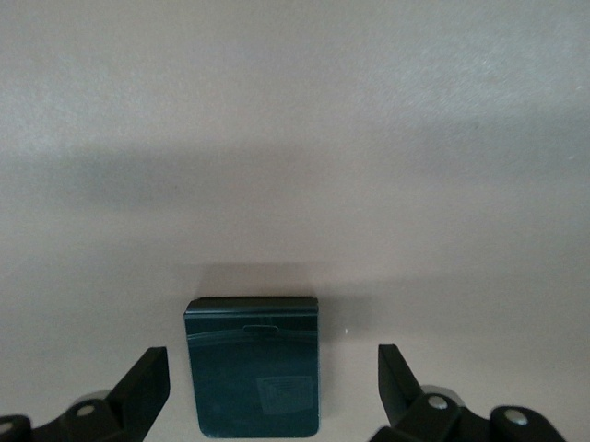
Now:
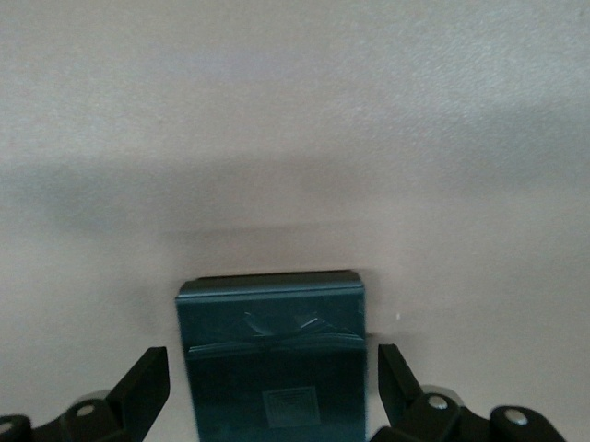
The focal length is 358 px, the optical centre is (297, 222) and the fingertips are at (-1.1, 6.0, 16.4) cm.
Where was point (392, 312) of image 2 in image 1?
[341, 328]
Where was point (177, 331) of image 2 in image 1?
[181, 336]
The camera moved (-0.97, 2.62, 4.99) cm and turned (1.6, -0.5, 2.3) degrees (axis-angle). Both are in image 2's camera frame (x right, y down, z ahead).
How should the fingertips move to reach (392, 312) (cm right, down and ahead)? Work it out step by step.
Same point in image 1: (341, 328)
Lens distortion: small
Without the rotation = (341, 328) rotated by (-1.6, 0.5, -2.3) degrees = (349, 337)
Parallax in x = 349 - 392 = -43 px
Pixels from centre = 349 - 297 = 52 px
Depth = (focal length * move right - pixels from centre * move ahead) / parallax = (358 * (-0.97) - 52 * 4.99) / (-43) = (-347.26 - 259.48) / (-43) = -606.74 / (-43) = 14.1 cm
Right of the camera = (x - centre x) * depth / focal length = (392 - 297) * 14.1 / 358 = 3.7 cm
Down from the camera = (y - centre y) * depth / focal length = (312 - 222) * 14.1 / 358 = 3.5 cm
From the fingertips = (right, down, depth) - fingertips = (3.7, 3.5, 14.1) - (-1.1, 6.0, 16.4) = (4.8, -2.5, -2.3) cm
Is that point where the fingertips would close? no
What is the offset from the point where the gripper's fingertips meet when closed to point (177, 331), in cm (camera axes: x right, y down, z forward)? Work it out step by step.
Same point in image 1: (181, 336)
Lens distortion: small
Without the rotation = (181, 336) rotated by (-1.6, 0.5, -2.3) degrees = (188, 351)
Parallax in y = 351 - 331 = 20 px
Pixels from centre = 351 - 222 = 129 px
Depth = (focal length * move down - pixels from centre * move ahead) / parallax = (358 * 2.62 - 129 * 4.99) / 20 = (937.96 - 643.71) / 20 = 294.25 / 20 = 14.7 cm
Right of the camera = (x - centre x) * depth / focal length = (177 - 297) * 14.7 / 358 = -4.9 cm
Down from the camera = (y - centre y) * depth / focal length = (331 - 222) * 14.7 / 358 = 4.5 cm
From the fingertips = (right, down, depth) - fingertips = (-4.9, 4.5, 14.7) - (-1.1, 6.0, 16.4) = (-3.8, -1.5, -1.7) cm
Is that point where the fingertips would close? maybe
